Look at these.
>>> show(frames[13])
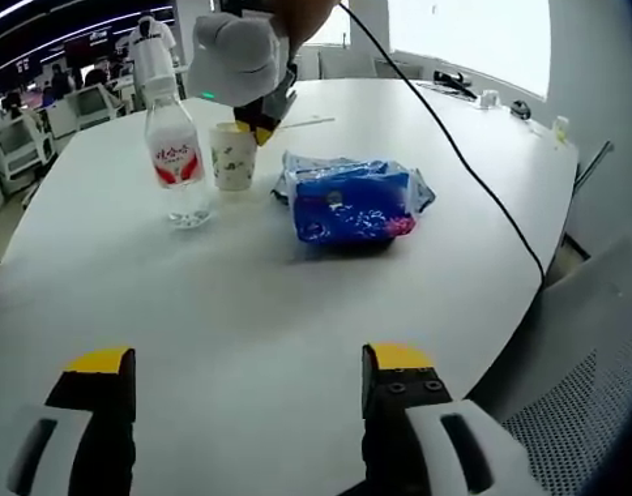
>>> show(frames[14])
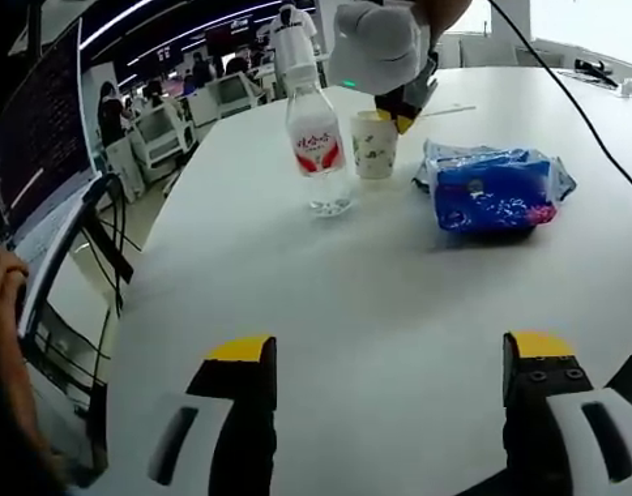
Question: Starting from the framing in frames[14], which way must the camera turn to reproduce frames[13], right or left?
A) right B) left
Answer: A

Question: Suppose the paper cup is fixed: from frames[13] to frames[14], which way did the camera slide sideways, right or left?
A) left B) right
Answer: A

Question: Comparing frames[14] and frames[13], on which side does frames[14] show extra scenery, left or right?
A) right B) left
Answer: B

